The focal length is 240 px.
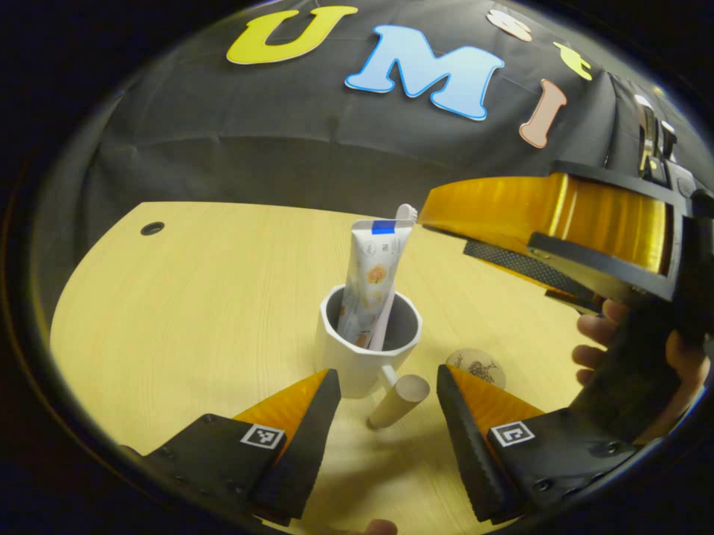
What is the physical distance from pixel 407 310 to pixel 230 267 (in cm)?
29.6

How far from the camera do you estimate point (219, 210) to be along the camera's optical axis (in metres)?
0.495

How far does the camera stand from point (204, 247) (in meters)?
0.373

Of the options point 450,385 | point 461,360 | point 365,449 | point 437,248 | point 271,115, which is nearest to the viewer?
point 450,385

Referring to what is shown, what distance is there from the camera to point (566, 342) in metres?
0.362

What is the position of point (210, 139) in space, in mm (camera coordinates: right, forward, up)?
(-380, 423, 358)

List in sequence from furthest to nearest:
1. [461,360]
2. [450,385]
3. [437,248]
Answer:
[437,248] → [461,360] → [450,385]

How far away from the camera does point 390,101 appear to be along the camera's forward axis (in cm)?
42.6

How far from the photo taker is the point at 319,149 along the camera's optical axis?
511mm

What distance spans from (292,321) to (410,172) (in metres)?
0.516

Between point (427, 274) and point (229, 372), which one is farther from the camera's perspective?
point (427, 274)

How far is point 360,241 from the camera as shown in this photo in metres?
0.144

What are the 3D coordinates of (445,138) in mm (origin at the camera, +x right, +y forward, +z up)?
(218, 508, 389)

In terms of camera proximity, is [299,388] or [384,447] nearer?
[299,388]

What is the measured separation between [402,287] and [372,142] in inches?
15.88

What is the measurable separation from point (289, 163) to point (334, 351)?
529mm

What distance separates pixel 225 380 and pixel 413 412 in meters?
0.214

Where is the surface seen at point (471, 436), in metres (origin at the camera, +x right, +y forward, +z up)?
(0.041, 0.060, -0.074)

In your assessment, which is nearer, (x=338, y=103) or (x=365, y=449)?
(x=365, y=449)

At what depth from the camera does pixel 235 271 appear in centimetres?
34.7

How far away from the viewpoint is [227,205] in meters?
0.525

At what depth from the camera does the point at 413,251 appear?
1.757 feet

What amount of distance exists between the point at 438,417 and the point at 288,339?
21.1 centimetres
